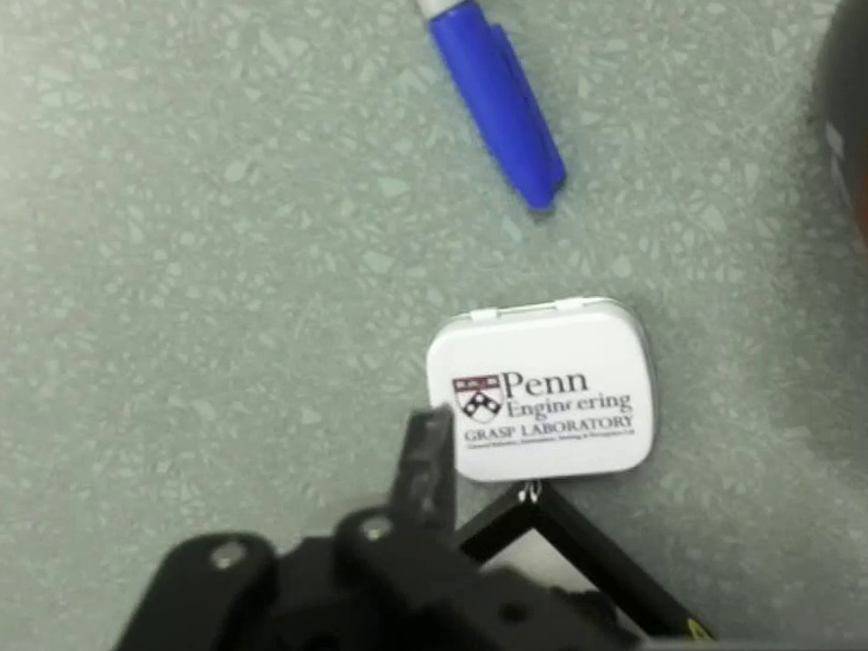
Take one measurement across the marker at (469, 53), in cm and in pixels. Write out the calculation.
True span ≈ 1.6 cm
Edges: (446, 65), (507, 36)
Span in pixels = √((507 - 446)² + (65 - 36)²) = 68 px
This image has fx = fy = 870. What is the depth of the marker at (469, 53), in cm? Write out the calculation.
Distance = focal length × true span / span in pixels = 870 × 1.6 / 68 = 20.5 cm
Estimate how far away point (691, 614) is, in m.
0.275
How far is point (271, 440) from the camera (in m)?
0.270
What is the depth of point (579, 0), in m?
0.204
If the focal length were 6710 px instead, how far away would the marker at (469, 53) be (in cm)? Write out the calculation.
Distance = focal length × true span / span in pixels = 6710 × 1.6 / 68 = 157.9 cm
